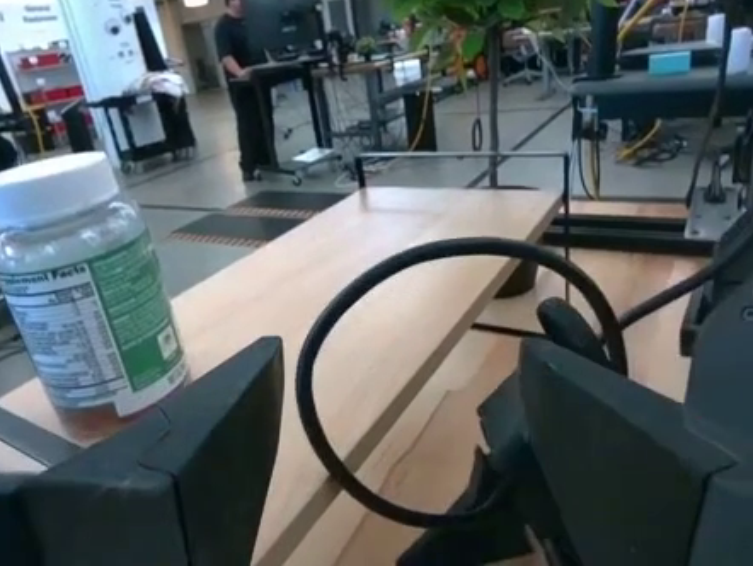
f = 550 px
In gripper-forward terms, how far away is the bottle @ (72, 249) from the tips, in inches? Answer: 4.2 inches
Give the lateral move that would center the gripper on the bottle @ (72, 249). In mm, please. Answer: left: 119 millimeters
